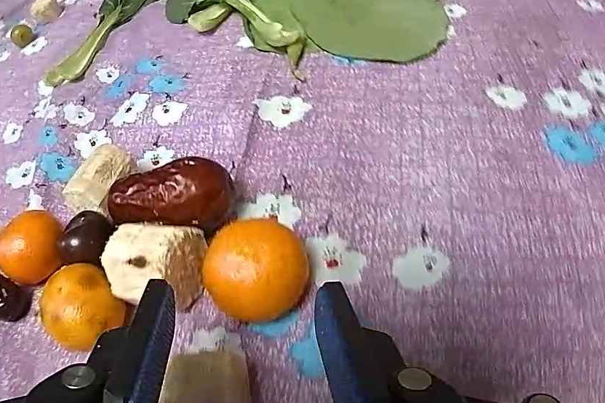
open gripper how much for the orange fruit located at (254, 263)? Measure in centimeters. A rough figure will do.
3 cm or so.
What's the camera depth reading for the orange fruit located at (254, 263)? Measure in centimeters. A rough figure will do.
The orange fruit located at (254, 263) sits about 14 cm away.
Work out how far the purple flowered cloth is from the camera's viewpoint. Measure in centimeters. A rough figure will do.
That's 14 cm.
